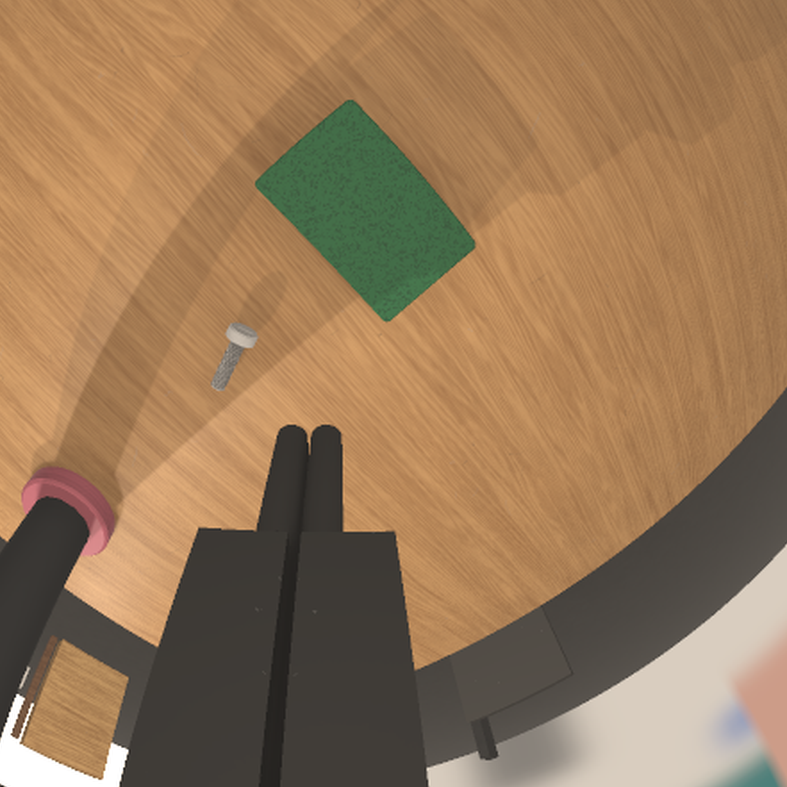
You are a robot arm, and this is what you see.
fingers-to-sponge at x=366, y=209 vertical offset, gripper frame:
0.074 m up
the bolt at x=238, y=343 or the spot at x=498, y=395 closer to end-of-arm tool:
The bolt at x=238, y=343
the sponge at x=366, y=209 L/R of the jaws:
Right
